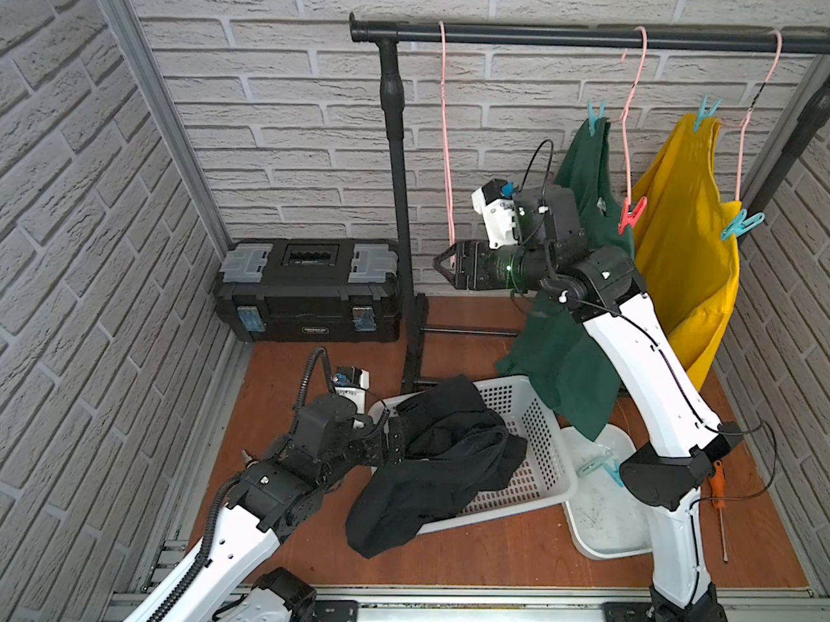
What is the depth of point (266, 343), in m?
1.125
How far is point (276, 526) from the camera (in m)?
0.499
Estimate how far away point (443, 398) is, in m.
0.920
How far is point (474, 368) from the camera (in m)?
1.092
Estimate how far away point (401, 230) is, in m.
0.805
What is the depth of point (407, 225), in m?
0.802
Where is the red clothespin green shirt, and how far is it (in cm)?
(631, 218), 57.0 cm
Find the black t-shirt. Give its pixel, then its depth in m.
(454, 448), 0.777 m
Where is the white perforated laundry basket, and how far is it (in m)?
(543, 473), 0.903 m
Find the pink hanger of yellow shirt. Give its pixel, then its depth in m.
(743, 127), 0.613 m
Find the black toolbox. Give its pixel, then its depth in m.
(274, 290), 1.006 m
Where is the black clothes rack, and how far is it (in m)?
(820, 116), 0.609 m
